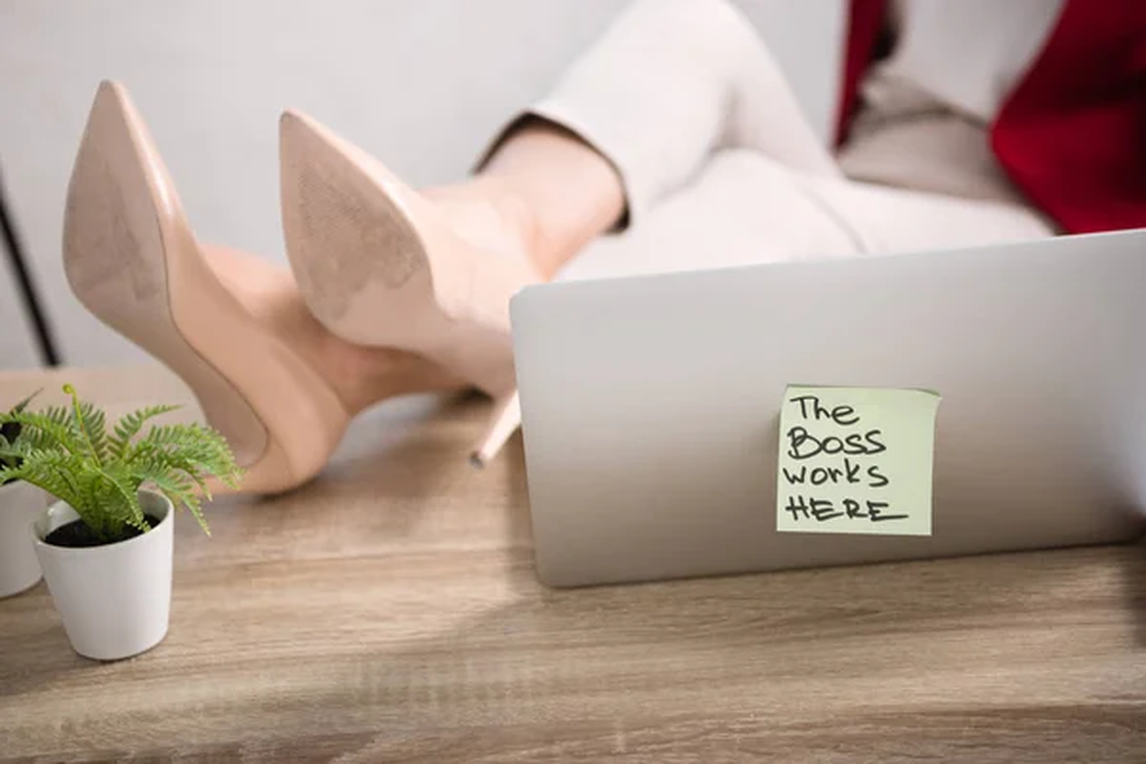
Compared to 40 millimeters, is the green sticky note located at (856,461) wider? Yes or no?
Yes.

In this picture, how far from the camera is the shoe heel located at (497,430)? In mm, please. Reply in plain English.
950 millimeters.

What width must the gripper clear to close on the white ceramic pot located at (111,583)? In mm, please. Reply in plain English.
About 60 millimeters across.

